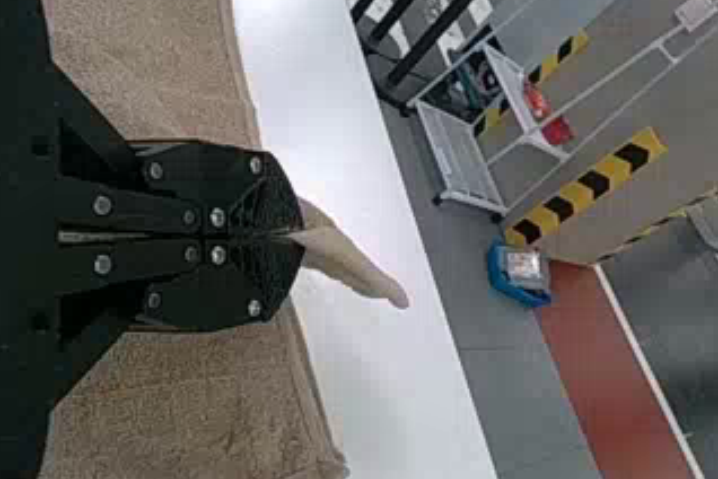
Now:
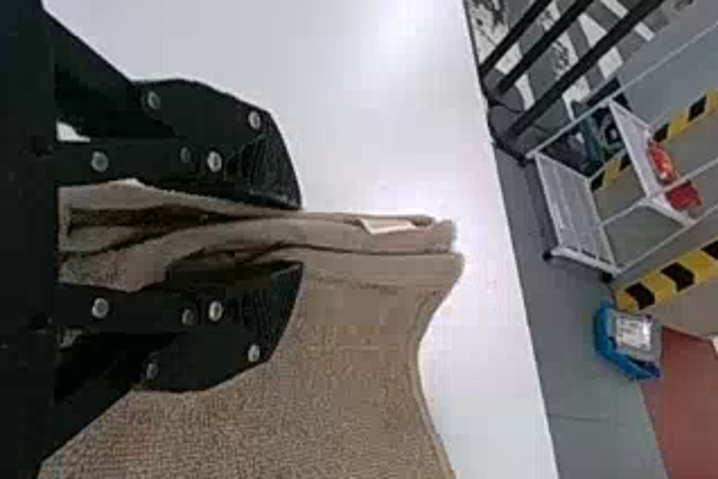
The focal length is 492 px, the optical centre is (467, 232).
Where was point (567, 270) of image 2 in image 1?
[457, 211]
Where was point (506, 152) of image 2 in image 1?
[388, 102]
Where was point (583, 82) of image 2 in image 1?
[456, 29]
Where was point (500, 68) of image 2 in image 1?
[371, 16]
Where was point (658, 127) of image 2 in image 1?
[531, 69]
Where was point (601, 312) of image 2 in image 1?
[493, 250]
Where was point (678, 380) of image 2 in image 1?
[567, 305]
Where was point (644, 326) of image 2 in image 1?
[533, 257]
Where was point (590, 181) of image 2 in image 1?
[472, 127]
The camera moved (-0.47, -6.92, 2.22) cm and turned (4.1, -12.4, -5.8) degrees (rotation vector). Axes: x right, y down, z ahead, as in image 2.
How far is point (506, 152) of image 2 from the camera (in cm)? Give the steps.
In image 1: (388, 102)
Lens distortion: small
With the camera's turn undone = (388, 102) rotated by (-4.1, 12.4, 5.8) degrees = (507, 138)
Disparity in y = 138 − 152 = -14 px
Pixels from centre = 138 − 232 = -94 px
Depth = (focal length × move down − pixels from centre × move ahead) / disparity = (492 × (-6.92) − (-94) × 2.22) / (-14) = (-3404.64 − (-208.68)) / (-14) = -3195.96 / (-14) = 228.3 cm
